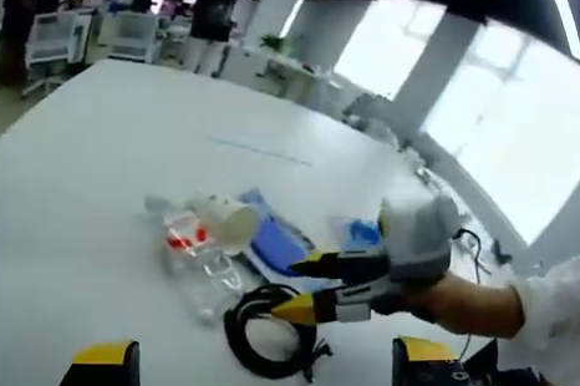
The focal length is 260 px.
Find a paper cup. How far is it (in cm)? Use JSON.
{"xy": [229, 219], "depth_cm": 29.8}
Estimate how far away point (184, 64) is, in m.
2.363
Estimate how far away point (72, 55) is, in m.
1.673
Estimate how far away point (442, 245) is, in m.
0.188
